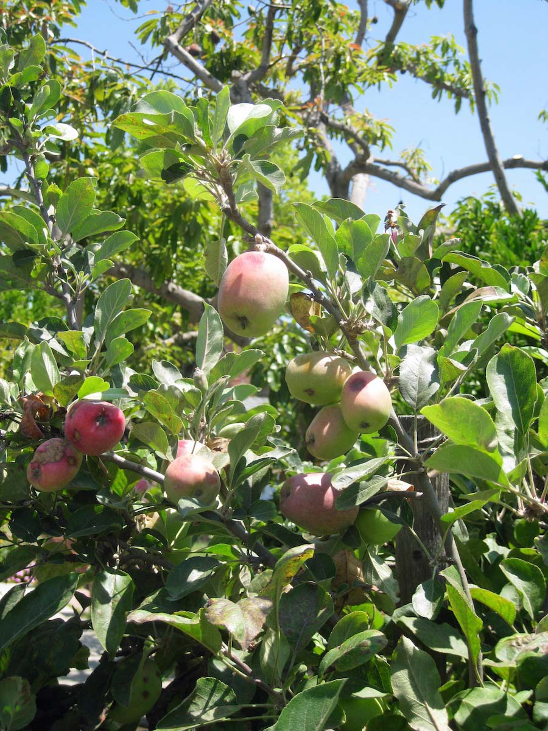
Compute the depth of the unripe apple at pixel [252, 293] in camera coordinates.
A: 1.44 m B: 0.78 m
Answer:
B
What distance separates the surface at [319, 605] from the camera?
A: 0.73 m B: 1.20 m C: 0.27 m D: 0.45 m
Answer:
A
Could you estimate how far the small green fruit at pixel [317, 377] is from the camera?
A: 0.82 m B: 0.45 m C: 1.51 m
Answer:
A
